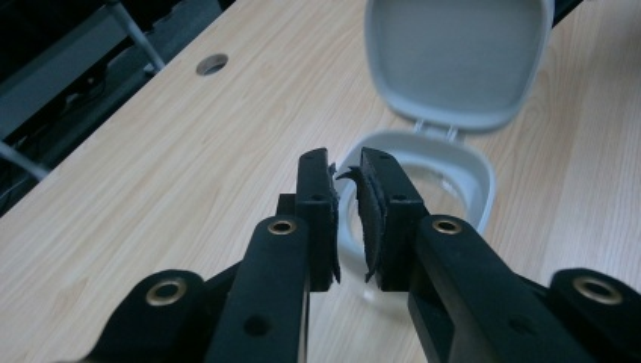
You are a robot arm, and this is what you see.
Operator: Determine whether the spot at pixel <634, 230> is positioned at a distance of less than 0.5 m from the camera.
Options: No | Yes
Robot: Yes
Operator: depth of the spot at pixel <35, 330>
Options: 0.183 m | 0.077 m | 0.119 m | 0.281 m
Robot: 0.281 m
Operator: ok so the spot at pixel <463, 185> and the spot at pixel <616, 23>, which one is further away from the camera in this shot
Options: the spot at pixel <463, 185> | the spot at pixel <616, 23>
Robot: the spot at pixel <616, 23>
Operator: If I'm looking through this camera, how far away is the spot at pixel <241, 111>?
Options: 0.220 m | 0.125 m | 0.071 m | 0.387 m
Robot: 0.387 m
Operator: What is the direct line distance between the spot at pixel <634, 230> and the spot at pixel <241, 111>?
Options: 0.365 m | 0.843 m | 0.555 m
Robot: 0.365 m
